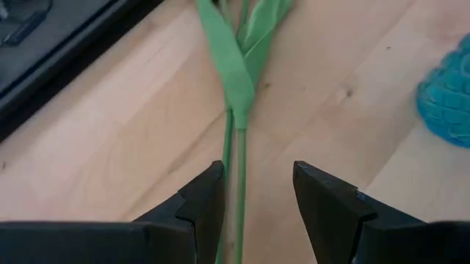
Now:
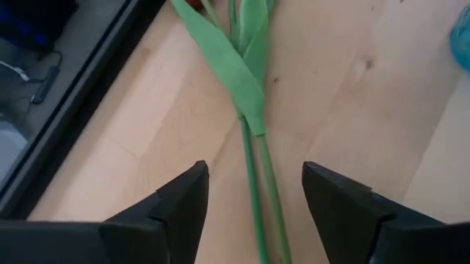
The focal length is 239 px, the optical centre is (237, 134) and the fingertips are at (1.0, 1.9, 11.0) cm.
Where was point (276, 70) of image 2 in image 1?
[269, 77]
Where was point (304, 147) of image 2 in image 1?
[278, 149]
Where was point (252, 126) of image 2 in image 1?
[236, 121]
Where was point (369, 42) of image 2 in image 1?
[353, 75]
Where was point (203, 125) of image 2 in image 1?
[190, 108]
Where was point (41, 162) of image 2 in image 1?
[11, 108]
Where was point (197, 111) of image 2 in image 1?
[188, 94]
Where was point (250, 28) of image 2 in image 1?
[257, 33]
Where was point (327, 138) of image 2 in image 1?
[299, 146]
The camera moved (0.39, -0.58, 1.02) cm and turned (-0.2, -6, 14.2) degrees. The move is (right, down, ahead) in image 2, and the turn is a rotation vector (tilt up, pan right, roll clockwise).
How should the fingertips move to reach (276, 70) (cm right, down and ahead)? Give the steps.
Match in image 1: (269, 77)
Lens distortion: small
Corrected for the turn = (269, 77) rotated by (0.2, 6, -14.2) degrees = (279, 66)
Shift in y = 66 - 70 = -4 px, too small to triangulate
Depth ≈ 14.6 cm
Right of the camera = (x - centre x) * depth / focal length = (276 - 237) * 14.6 / 239 = 2.4 cm
Down from the camera = (y - centre y) * depth / focal length = (70 - 134) * 14.6 / 239 = -3.9 cm
Offset = (right, down, depth) - fingertips = (2.4, -3.9, 14.6) - (1.0, 1.9, 11.0) = (1.4, -5.8, 3.6) cm
Between the fingers? no
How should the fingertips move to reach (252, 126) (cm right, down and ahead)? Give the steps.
Match in image 1: (236, 121)
Lens distortion: small
Corrected for the turn = (236, 121) rotated by (0.2, 6, -14.2) degrees = (258, 118)
Shift in y = 118 - 126 = -8 px, too small to triangulate
Depth ≈ 13.4 cm
Right of the camera = (x - centre x) * depth / focal length = (252 - 237) * 13.4 / 239 = 0.8 cm
Down from the camera = (y - centre y) * depth / focal length = (126 - 134) * 13.4 / 239 = -0.4 cm
Offset = (right, down, depth) - fingertips = (0.8, -0.4, 13.4) - (1.0, 1.9, 11.0) = (-0.2, -2.3, 2.4) cm
Between the fingers? no
